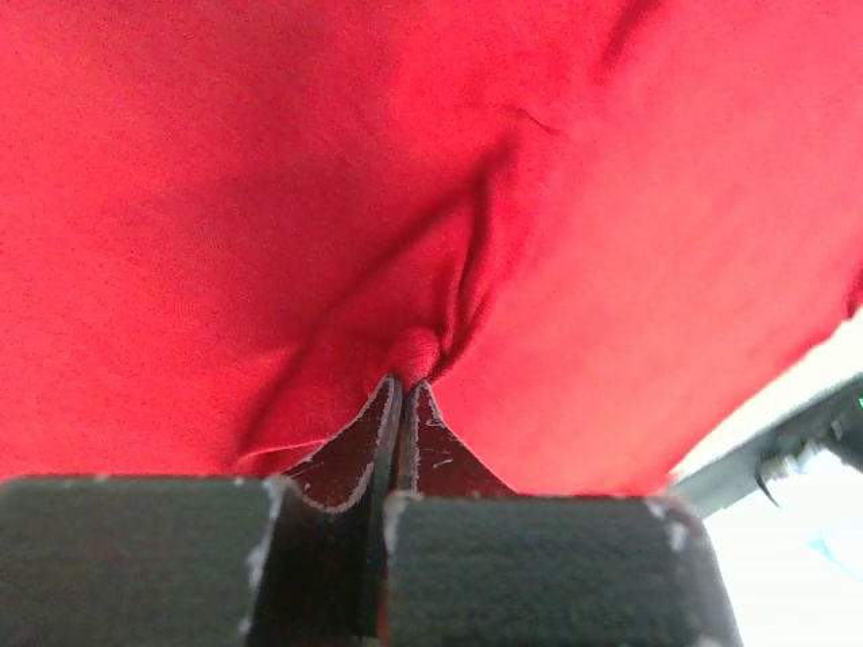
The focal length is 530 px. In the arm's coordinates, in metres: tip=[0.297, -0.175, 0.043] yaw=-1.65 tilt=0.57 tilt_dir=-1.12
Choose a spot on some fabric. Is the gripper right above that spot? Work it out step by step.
Fabric: at (571, 212)
Going straight down, the gripper lands at: (368, 337)
Error right in the picture: about 0.078 m
Error up in the picture: about 0.027 m
Picture right, in the arm's axes = (cos(yaw), sin(yaw)) = (cos(-1.65), sin(-1.65)) = (-0.079, -0.997)
Picture up, in the arm's axes = (-sin(yaw), cos(yaw)) = (0.997, -0.079)
Move = error right * picture right + error up * picture up = 0.078 * (-0.079, -0.997) + 0.027 * (0.997, -0.079) = (0.021, -0.080) m
Goal = tip + move = (0.297, -0.175) + (0.021, -0.080) = (0.318, -0.255) m
Length of the move = sqrt(0.021^2 + (-0.080)^2) = 0.083 m
Lined up (within 0.02 m)? 0.083 >= 0.02, so no
